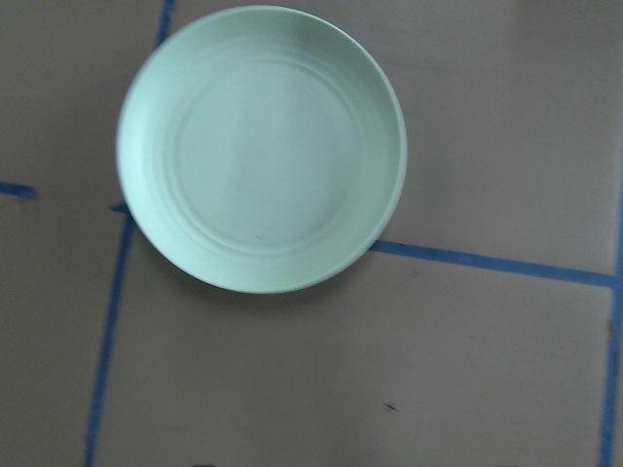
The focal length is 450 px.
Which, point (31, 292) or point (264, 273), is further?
point (31, 292)

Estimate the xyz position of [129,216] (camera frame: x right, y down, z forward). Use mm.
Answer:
(-159, -14, 391)

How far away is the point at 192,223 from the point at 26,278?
0.519 feet

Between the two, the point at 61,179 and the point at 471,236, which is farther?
the point at 61,179

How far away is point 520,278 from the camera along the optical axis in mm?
366

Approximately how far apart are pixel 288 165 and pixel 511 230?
0.628 ft

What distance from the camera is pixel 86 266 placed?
390mm

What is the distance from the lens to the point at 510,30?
0.383 metres

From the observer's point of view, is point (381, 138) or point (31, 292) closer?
point (381, 138)

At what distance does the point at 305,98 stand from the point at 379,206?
11.3cm

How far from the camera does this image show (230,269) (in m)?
0.365

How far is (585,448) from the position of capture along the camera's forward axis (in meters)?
0.352

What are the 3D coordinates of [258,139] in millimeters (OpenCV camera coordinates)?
(-46, -79, 382)

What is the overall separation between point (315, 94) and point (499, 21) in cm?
17.0

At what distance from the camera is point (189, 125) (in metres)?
0.385

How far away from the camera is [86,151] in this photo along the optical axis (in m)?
0.398

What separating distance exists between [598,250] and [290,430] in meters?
0.289

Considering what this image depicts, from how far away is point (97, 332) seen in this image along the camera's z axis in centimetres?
38.4

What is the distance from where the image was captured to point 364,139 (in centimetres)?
37.0

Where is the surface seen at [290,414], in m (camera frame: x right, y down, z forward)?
(-0.018, 0.150, 0.368)

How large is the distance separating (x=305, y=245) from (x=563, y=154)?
226 millimetres
